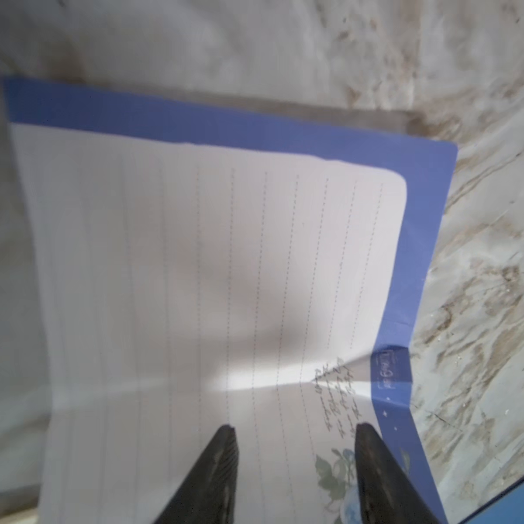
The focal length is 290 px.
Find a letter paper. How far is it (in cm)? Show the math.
Location: (201, 272)
Endpoints: (41, 301), (419, 301)
Size in the image = 419 - 41 = 378 px
Actual size ≈ 12.7 cm
Distance = focal length · actual size / size in the image = 290 · 12.7 / 378 = 9.7 cm
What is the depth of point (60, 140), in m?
0.073
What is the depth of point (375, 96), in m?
0.095
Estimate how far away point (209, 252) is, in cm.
9.1
